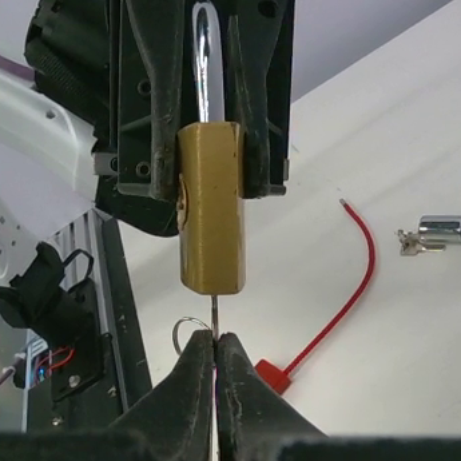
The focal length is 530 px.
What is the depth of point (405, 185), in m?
0.57
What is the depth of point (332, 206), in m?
0.60
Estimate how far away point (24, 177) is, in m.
0.85
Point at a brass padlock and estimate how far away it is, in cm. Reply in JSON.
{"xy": [210, 213], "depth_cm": 11.7}
